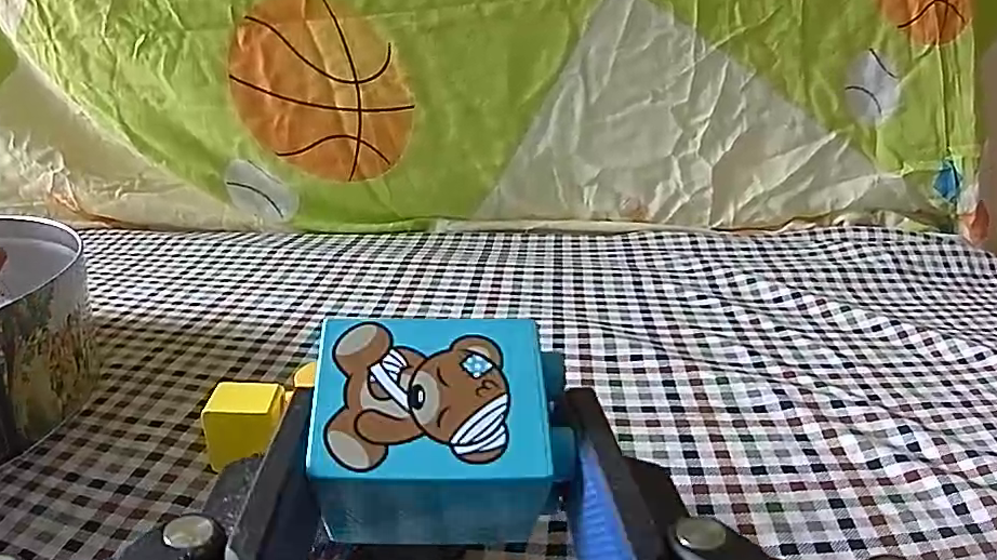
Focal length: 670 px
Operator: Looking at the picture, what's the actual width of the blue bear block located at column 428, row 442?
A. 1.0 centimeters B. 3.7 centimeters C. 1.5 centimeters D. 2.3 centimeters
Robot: B.
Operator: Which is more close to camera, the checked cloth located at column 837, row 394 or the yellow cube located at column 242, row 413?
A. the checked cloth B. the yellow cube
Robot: B.
